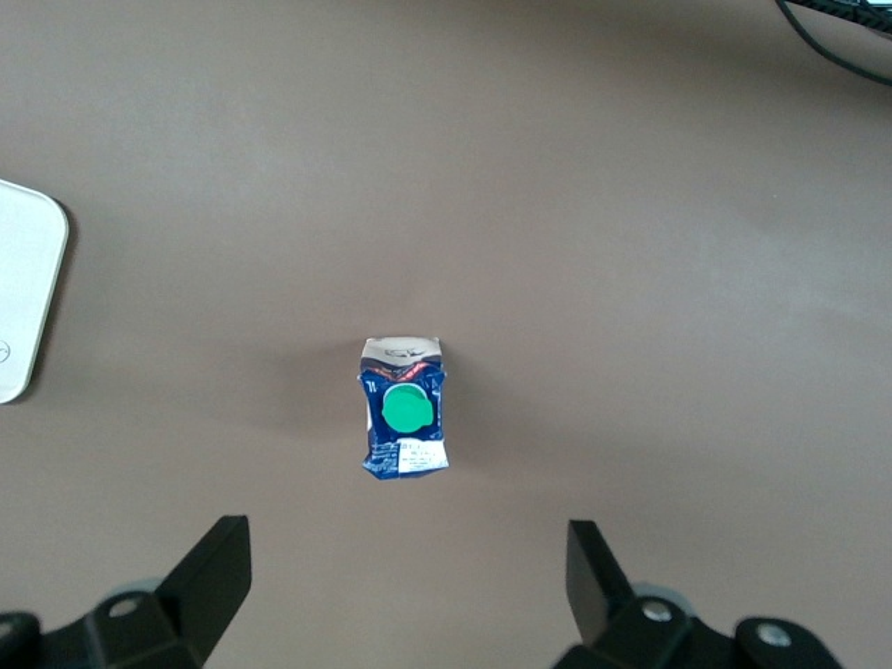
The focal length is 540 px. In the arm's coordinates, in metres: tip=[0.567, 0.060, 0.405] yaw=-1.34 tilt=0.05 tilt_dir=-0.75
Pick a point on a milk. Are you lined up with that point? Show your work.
Milk: at (406, 407)
Where the gripper would land: (418, 397)
Offset right in the image ≈ -0.008 m
Offset up in the image ≈ -0.008 m
Image right, in the arm's axes = (cos(yaw), sin(yaw)) = (cos(-1.34), sin(-1.34)) = (0.229, -0.973)
Image up, in the arm's axes = (-sin(yaw), cos(yaw)) = (0.973, 0.229)
Move = offset right · image right + offset up · image up = -0.008 · (0.229, -0.973) + (-0.008) · (0.973, 0.229) = (-0.010, 0.006) m
Target = tip + move = (0.567, 0.060) + (-0.010, 0.006) = (0.557, 0.066) m
Distance to move = √((-0.010)² + 0.006²) = 0.012 m
Lined up (within 0.02 m)? 0.012 < 0.02, so yes
